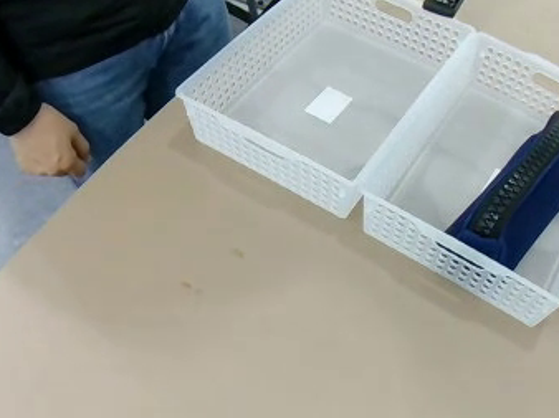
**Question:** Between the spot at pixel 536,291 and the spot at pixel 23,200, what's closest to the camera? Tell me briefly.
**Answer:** That's the spot at pixel 536,291.

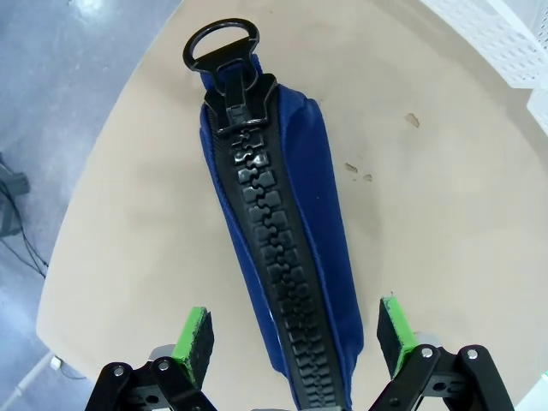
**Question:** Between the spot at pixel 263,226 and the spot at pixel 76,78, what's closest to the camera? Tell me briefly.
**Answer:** That's the spot at pixel 263,226.

